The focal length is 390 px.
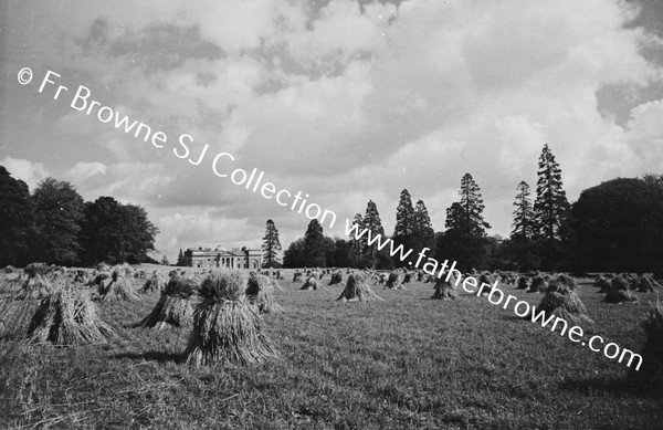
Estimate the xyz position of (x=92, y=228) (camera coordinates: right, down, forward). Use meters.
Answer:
(-47.36, 2.63, 76.50)

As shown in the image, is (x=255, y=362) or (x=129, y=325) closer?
(x=255, y=362)

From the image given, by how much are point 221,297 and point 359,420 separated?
487 cm

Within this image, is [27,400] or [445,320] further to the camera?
[445,320]

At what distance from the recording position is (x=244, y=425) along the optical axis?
213 inches

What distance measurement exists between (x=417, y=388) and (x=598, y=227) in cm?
6588

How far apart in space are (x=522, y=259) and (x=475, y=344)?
209ft

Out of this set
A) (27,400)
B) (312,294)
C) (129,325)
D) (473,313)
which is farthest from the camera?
(312,294)

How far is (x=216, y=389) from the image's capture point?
22.9 feet

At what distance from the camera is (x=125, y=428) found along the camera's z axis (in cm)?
534

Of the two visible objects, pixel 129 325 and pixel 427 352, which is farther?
pixel 129 325

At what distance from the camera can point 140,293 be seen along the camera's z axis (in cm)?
2658

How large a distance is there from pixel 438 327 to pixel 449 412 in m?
8.08

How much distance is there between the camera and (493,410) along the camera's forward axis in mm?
6090

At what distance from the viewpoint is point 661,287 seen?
30.5 meters

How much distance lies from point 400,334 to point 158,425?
8379mm

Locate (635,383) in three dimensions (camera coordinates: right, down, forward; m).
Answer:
(5.76, 3.18, 7.32)

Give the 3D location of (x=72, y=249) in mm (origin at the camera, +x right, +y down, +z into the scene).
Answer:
(-44845, 5928, 66875)

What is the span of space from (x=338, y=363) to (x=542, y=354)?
5288 mm

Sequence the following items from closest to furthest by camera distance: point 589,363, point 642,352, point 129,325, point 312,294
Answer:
point 642,352
point 589,363
point 129,325
point 312,294

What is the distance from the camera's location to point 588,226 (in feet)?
199

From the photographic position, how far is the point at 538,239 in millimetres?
64750

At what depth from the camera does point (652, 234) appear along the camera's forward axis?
178 feet
